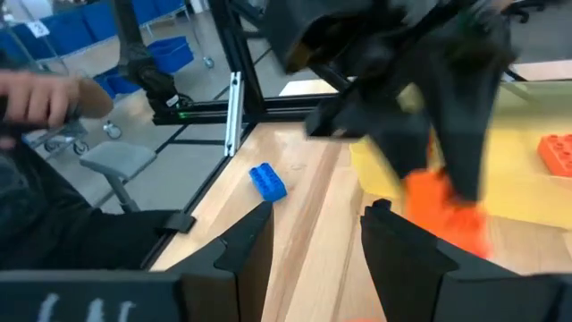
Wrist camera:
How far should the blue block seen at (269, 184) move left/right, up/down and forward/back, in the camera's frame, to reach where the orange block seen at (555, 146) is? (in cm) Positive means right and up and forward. 32.3, 4.8, -7.0
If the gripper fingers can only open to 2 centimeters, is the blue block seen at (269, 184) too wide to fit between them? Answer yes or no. Yes.
